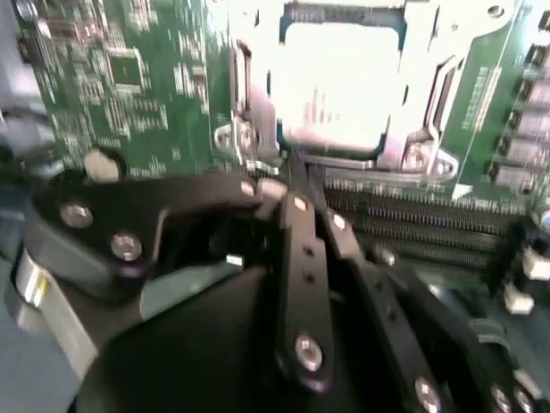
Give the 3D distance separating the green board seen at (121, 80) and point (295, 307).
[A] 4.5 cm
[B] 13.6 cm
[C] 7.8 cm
[B]
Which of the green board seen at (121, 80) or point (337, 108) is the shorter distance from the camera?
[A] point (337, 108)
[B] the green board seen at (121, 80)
[A]
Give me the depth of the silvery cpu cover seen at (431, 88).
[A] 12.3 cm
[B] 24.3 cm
[A]
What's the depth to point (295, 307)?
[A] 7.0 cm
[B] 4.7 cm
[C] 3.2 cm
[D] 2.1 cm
[A]
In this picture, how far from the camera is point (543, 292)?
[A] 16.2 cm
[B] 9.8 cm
[A]
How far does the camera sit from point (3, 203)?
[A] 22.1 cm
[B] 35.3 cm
[A]
